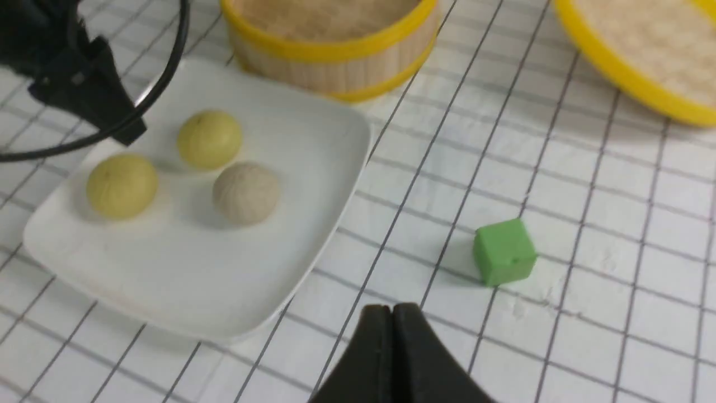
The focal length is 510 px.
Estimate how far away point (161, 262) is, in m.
0.41
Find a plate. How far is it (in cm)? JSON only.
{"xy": [202, 276], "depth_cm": 39.7}
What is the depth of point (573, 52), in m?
0.52
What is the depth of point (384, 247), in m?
0.41
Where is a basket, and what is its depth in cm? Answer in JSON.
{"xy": [342, 48], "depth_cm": 43.8}
